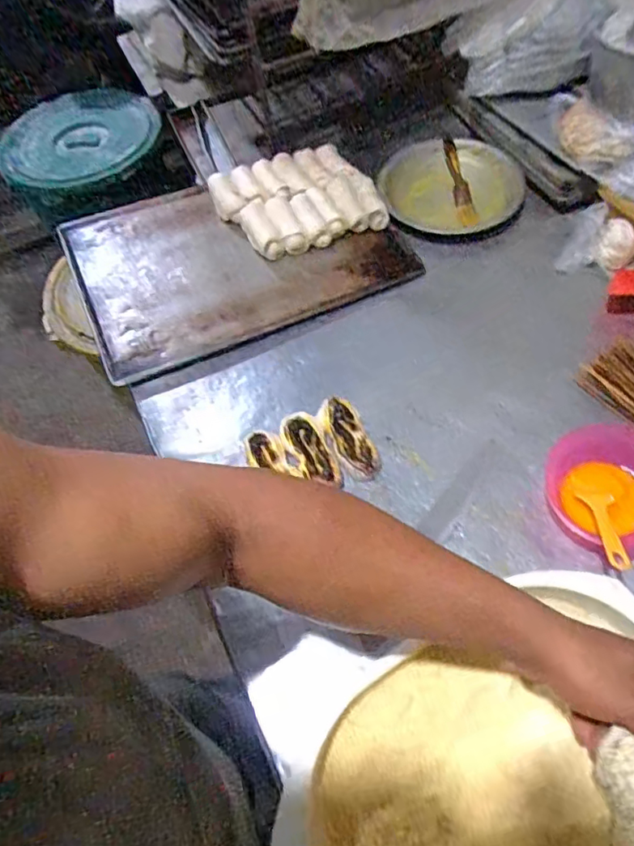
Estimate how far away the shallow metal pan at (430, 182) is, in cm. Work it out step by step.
Opposite edges: (376, 186), (526, 186)
Real size ≈ 22.9 cm
Size in pixels = 526 − 376 = 150 px
Focal length ≈ 550 px
Depth = focal length × real size / size in pixels = 550 × 22.9 / 150 = 84.0 cm
